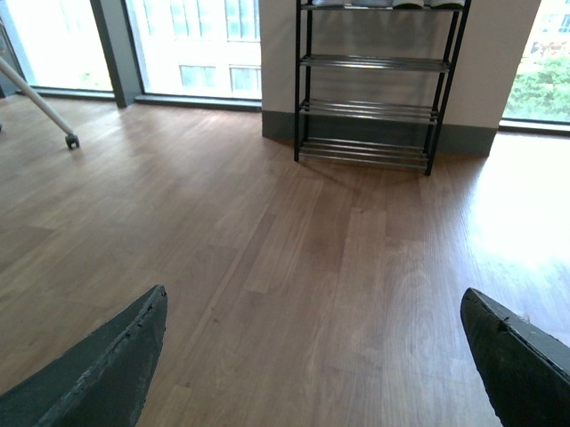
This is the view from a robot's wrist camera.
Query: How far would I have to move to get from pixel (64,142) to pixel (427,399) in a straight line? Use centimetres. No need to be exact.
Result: 166 centimetres
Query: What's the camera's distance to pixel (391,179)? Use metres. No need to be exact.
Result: 1.25 metres
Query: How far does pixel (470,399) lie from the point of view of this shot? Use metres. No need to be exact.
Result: 0.59 metres
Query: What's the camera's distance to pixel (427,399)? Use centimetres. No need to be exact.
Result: 59 centimetres
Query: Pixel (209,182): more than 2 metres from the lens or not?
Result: No
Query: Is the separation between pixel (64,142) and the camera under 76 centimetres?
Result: No
